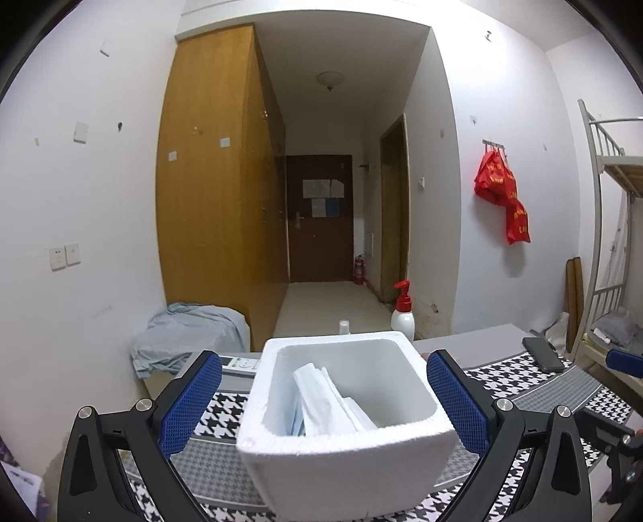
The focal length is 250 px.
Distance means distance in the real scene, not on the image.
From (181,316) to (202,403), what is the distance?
57.56 inches

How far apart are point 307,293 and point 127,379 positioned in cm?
271.1

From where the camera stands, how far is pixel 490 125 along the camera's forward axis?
3.635 feet

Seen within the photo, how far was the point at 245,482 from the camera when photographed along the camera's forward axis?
22.7 cm

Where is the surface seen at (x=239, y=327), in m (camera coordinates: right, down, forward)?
(-0.479, 0.270, 1.338)

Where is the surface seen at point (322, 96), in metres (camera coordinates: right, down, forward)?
(-0.010, -2.239, 2.430)

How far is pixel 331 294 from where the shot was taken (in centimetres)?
340.9

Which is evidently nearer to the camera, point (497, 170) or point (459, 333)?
point (497, 170)

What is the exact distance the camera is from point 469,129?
1121 millimetres

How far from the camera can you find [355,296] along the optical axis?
131.70 inches

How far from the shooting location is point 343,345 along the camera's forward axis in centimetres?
29.3

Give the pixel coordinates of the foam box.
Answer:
[346, 406]

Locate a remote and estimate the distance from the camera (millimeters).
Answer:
[241,363], 488 millimeters

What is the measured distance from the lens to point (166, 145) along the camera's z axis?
1.153 metres

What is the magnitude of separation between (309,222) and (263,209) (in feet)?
6.329

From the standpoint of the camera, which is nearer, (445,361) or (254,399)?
(445,361)

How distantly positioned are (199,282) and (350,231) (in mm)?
2872

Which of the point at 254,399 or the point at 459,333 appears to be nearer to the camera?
the point at 254,399

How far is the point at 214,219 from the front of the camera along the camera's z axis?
1.301m
